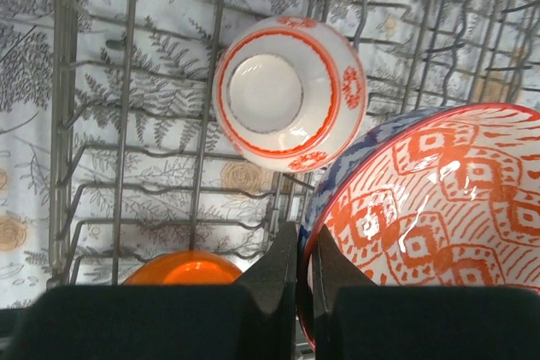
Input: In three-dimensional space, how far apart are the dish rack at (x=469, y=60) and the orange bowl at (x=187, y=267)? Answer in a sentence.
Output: The distance is about 13.4 inches.
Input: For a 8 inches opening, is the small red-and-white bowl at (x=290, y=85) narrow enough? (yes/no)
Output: yes
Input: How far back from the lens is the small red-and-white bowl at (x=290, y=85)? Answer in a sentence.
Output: That's 8.4 inches.
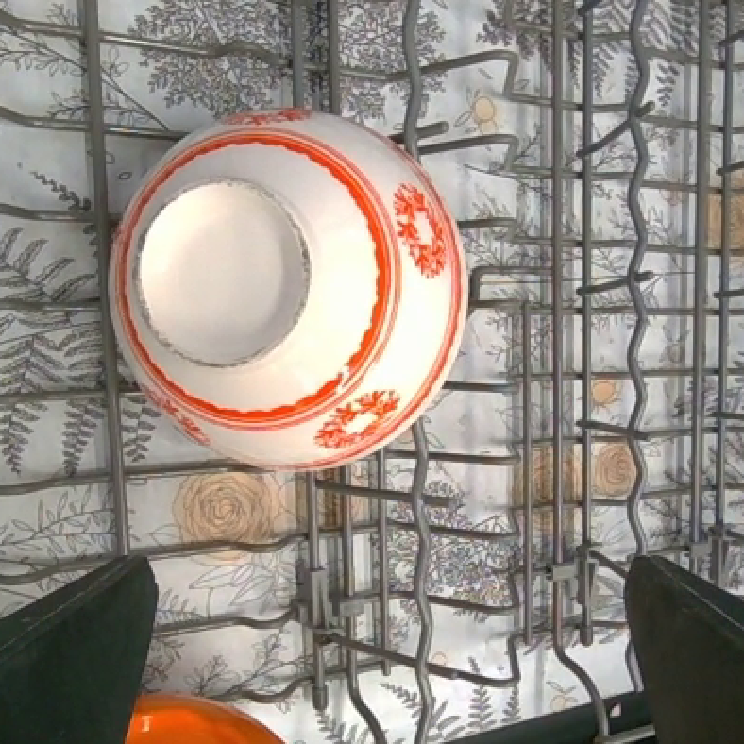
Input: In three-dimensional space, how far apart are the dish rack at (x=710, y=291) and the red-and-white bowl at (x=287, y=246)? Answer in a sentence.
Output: The distance is about 10.7 inches.
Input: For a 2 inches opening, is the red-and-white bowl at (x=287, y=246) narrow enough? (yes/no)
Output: no
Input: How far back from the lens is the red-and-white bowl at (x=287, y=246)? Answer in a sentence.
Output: That's 8.0 inches.
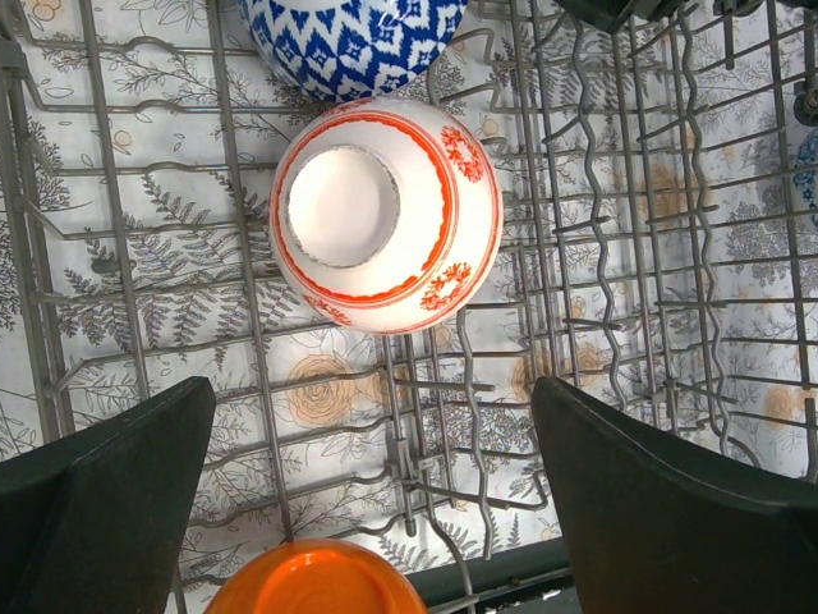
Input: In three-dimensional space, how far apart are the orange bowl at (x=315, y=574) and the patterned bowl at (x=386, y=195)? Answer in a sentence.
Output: The distance is about 6.1 inches.
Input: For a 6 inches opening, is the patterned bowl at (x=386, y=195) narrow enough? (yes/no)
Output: yes
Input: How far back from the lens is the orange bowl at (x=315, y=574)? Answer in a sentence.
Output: That's 8.8 inches.
